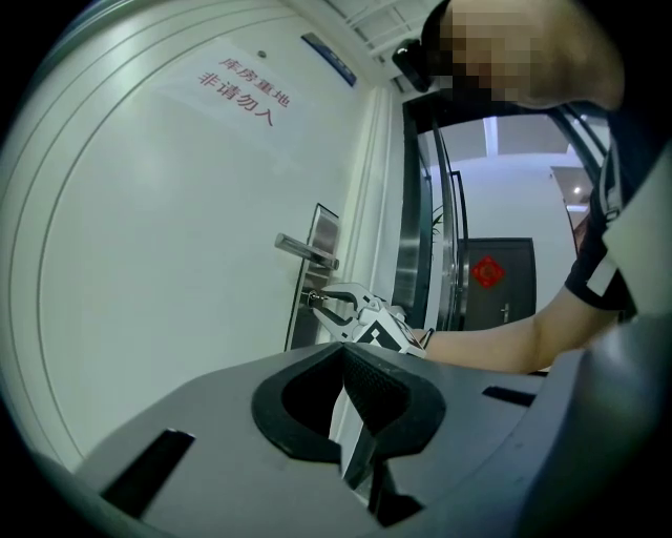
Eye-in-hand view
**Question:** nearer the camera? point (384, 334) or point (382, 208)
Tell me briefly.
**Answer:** Point (384, 334) is closer.

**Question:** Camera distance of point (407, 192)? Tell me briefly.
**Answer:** Estimated at 25.2 inches.

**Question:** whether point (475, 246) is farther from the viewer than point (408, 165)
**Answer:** Yes.

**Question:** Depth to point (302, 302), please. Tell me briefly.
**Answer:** Somewhere near 12.2 inches.

